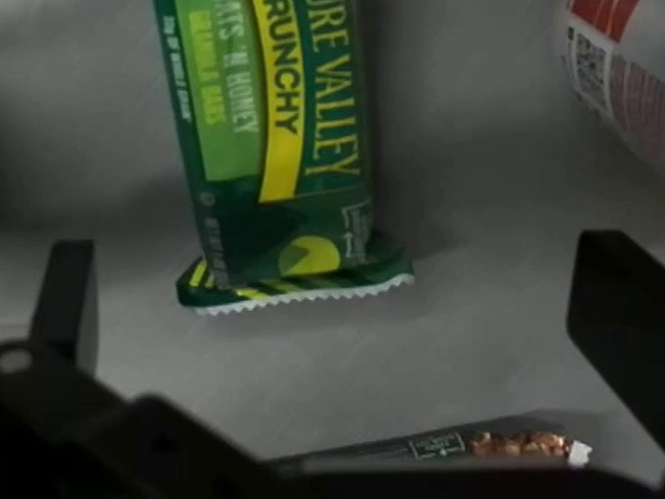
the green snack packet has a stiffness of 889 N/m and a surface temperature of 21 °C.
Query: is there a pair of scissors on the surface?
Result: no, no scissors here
Query: Can you tell me which is farther away, the granola bar near (x=269, y=60) or pixel (x=458, y=52)?
Result: pixel (x=458, y=52)
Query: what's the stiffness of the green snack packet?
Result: its stiffness is 889 N/m.
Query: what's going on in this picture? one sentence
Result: a green nature valley oats 'n honey bar lies on a grey surface between black gripper fingers, with part of another wrapped snack below it and a white and red item at the top right.
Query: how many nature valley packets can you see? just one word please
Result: one
